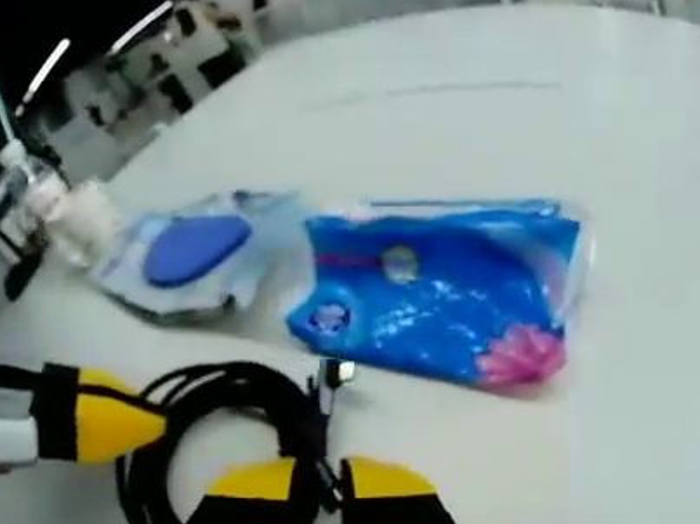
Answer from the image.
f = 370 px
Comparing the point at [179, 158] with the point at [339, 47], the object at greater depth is the point at [339, 47].
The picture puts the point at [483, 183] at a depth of 22 cm.
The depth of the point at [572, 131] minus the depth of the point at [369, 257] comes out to 6 cm.
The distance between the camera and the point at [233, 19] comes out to 273 cm.
